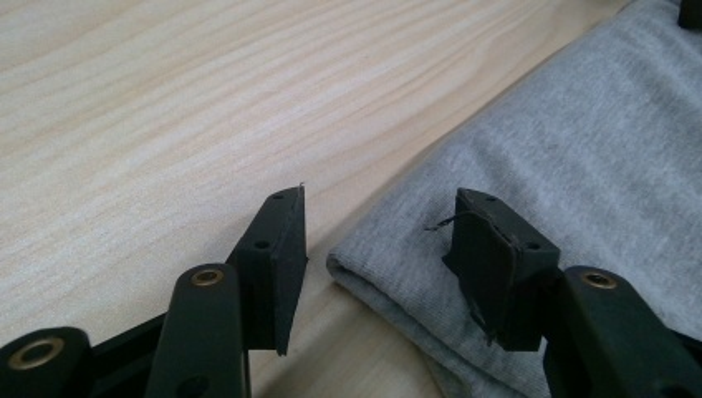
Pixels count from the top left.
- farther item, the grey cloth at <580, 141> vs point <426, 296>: The grey cloth at <580, 141>.
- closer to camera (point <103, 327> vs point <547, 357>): Point <547, 357>.
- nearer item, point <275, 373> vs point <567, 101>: Point <275, 373>.
